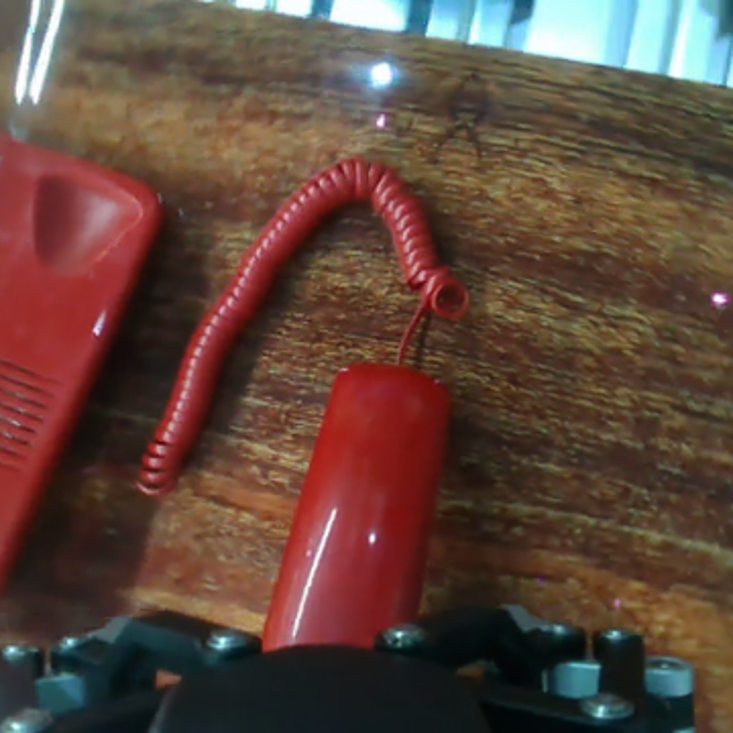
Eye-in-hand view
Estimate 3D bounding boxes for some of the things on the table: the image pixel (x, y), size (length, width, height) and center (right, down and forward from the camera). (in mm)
1. red coiled cord: [442, 294]; [145, 73, 16]; [-39, -18, 357] mm

